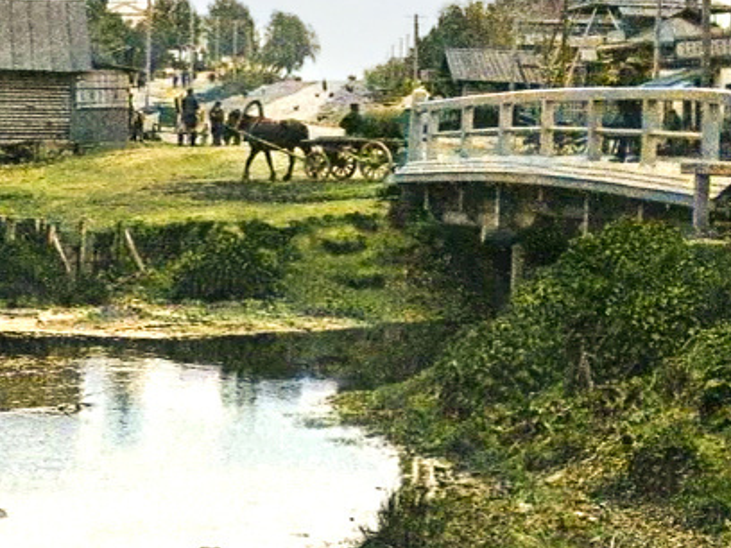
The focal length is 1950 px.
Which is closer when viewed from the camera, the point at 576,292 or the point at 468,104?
the point at 576,292

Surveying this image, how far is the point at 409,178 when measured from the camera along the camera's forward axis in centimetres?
2887

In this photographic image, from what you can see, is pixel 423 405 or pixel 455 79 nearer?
pixel 423 405

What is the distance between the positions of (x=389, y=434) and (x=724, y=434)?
5279 millimetres

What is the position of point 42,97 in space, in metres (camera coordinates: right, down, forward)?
(-8.61, -4.70, 51.34)

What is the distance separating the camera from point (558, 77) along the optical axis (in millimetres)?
64453

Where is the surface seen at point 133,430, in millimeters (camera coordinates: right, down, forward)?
(-2357, 1598, 19782)

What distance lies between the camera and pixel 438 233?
3113 cm

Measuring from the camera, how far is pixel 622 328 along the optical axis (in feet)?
58.9

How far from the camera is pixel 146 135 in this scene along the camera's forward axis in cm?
6075

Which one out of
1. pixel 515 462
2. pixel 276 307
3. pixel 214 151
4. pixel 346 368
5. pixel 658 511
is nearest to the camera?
pixel 658 511

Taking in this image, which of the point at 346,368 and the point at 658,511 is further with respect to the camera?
the point at 346,368

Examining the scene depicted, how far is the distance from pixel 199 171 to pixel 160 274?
1211 centimetres

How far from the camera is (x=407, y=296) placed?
97.4ft

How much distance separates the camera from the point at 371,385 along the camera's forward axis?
22862 millimetres

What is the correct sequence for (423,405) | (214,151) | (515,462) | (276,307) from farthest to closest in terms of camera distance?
1. (214,151)
2. (276,307)
3. (423,405)
4. (515,462)

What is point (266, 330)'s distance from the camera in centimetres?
2750

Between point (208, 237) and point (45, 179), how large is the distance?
1422 centimetres

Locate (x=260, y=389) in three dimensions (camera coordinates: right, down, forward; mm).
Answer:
(-1217, 1340, 22670)

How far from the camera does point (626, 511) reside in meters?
14.8

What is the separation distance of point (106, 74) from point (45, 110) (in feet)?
10.5

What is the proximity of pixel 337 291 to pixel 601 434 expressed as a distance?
42.8 feet

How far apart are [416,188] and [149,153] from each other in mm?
16612
